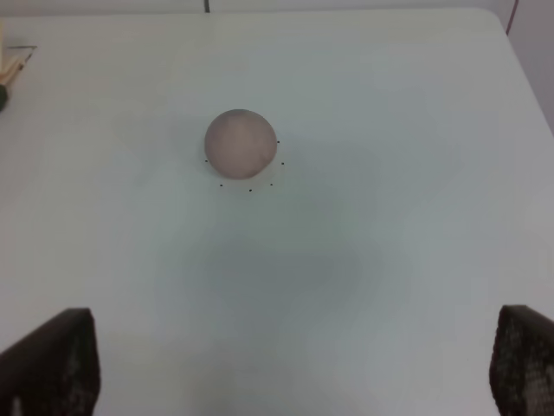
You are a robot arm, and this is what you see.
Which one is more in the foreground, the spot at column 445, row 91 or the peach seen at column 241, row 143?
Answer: The peach seen at column 241, row 143.
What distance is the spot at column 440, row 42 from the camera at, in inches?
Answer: 26.0in.
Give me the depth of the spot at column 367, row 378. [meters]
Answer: 0.376m.
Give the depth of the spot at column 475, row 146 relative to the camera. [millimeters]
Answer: 537mm.
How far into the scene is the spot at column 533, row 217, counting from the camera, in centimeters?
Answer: 47.4cm.
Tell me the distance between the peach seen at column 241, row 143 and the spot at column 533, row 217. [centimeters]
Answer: 26.9cm.
